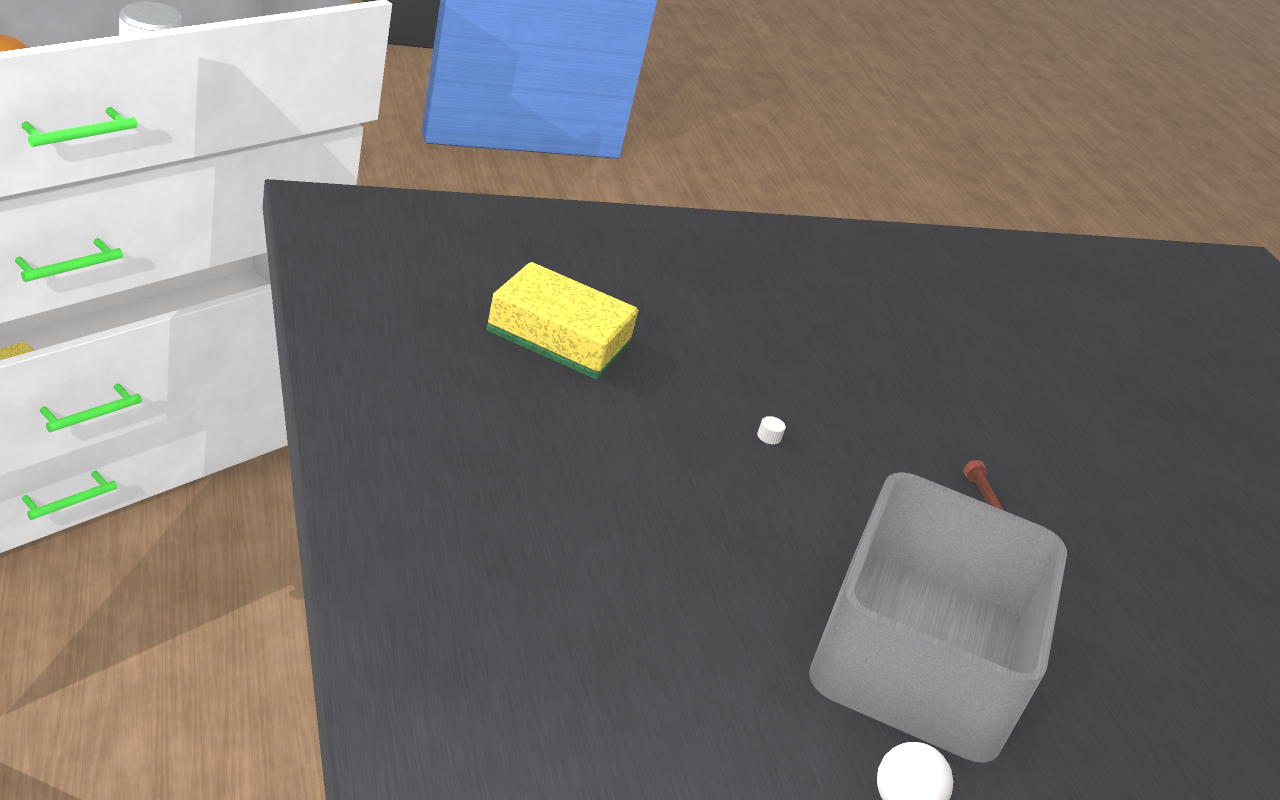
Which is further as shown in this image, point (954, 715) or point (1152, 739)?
point (1152, 739)

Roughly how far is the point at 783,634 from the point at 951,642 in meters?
0.11

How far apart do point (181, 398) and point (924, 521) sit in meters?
1.06

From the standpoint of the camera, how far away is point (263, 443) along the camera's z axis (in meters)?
1.90

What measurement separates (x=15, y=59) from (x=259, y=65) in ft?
0.88

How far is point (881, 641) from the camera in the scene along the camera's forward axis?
78.0cm

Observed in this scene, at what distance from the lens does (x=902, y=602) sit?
891 millimetres

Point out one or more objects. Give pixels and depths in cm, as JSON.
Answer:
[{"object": "sponge", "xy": [562, 320], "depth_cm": 100.5}, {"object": "ball", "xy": [914, 774], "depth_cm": 73.5}]

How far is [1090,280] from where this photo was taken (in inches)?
51.93

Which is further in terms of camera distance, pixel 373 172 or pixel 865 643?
pixel 373 172

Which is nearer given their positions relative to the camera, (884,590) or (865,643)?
(865,643)

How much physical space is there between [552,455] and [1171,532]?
454 mm

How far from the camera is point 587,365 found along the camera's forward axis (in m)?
1.01

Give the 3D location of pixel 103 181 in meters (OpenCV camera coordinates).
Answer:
(-0.559, -0.228, 1.478)

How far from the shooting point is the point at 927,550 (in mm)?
909

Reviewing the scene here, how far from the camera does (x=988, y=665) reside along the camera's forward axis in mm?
764

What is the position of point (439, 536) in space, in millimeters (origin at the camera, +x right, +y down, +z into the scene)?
(-120, 82, 850)

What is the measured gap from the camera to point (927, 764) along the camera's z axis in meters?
0.74
